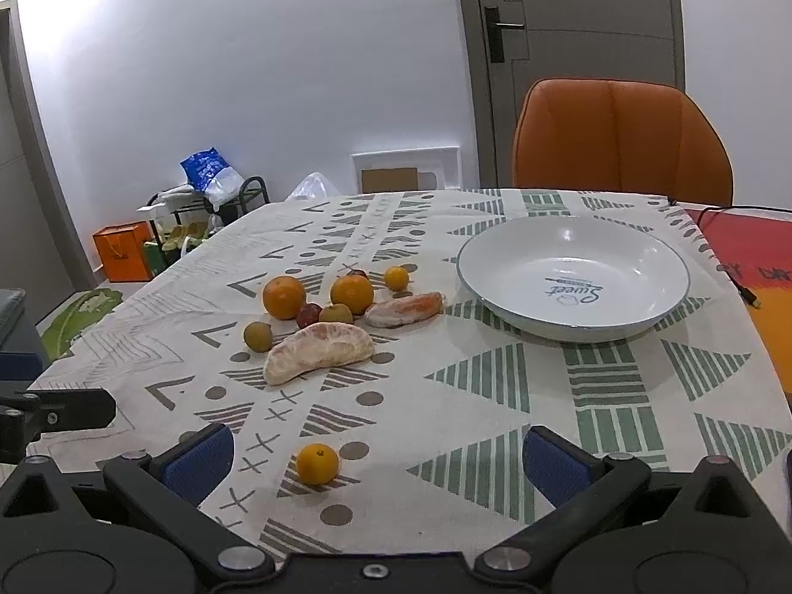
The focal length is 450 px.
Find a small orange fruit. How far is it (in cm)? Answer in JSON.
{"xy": [283, 295], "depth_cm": 40.7}
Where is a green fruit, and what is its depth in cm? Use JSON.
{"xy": [256, 336], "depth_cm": 37.8}
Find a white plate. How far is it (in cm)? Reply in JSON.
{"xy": [563, 279], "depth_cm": 40.1}
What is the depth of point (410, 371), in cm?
33.4
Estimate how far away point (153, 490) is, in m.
0.072
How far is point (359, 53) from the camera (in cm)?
163.3
